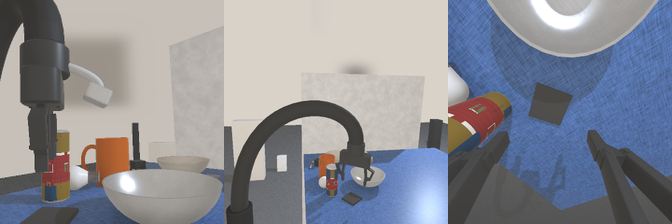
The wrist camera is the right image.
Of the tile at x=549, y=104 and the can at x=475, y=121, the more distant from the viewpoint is the tile.
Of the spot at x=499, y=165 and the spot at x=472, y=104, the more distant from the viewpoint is the spot at x=499, y=165.
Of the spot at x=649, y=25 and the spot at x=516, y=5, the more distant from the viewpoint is the spot at x=649, y=25.
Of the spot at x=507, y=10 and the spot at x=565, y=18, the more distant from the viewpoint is the spot at x=565, y=18.
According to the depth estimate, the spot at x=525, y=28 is 11 cm from the camera.
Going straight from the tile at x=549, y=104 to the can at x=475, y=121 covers 10 cm.
